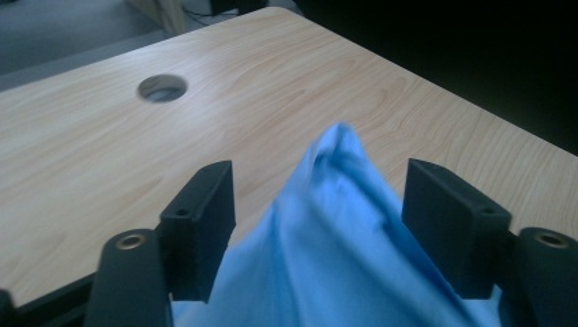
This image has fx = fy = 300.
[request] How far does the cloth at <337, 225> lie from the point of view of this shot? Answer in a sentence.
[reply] The depth is 21.2 centimetres.
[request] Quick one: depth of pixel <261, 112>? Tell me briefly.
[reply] 29.5 centimetres or so.
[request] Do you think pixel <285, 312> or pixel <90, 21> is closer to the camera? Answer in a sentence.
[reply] Pixel <285, 312> is the nearer one.
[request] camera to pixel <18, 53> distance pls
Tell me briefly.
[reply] Around 127.1 centimetres.
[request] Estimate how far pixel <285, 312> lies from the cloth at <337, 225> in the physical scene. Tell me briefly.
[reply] roughly 6.9 centimetres
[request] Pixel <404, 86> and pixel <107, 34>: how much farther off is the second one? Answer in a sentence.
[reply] Pixel <107, 34> is 108.8 centimetres farther back.
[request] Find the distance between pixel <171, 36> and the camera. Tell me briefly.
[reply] About 142.5 centimetres.
